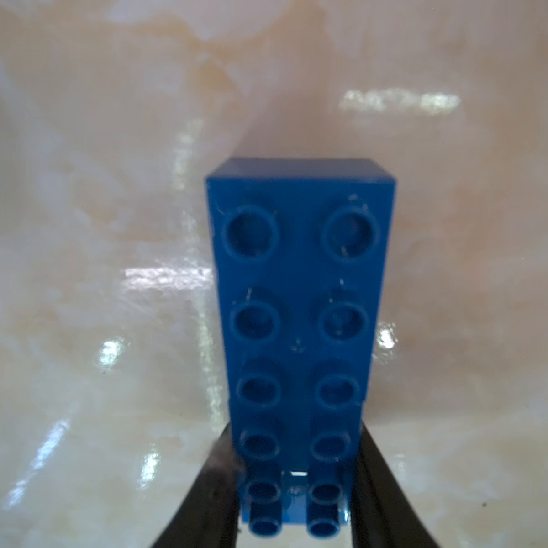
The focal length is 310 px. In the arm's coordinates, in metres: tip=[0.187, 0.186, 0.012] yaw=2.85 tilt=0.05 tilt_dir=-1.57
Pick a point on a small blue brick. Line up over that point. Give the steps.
Small blue brick: pixel (308, 425)
Spot straight below the gripper: (292, 440)
Error right in the picture ≈ 0.003 m
Error up in the picture ≈ 0.024 m
Picture right, in the arm's axes = (cos(yaw), sin(yaw)) = (cos(2.85), sin(2.85)) = (-0.958, 0.287)
Picture up, in the arm's axes = (-sin(yaw), cos(yaw)) = (-0.287, -0.958)
Move = error right × picture right + error up × picture up = 0.003 × (-0.958, 0.287) + 0.024 × (-0.287, -0.958) = (-0.010, -0.022) m
Target = tip + move = (0.187, 0.186) + (-0.010, -0.022) = (0.177, 0.164) m
Distance to move = √((-0.010)² + (-0.022)²) = 0.024 m
Already lined up (within 0.02 m)? 0.024 ≥ 0.02, so no
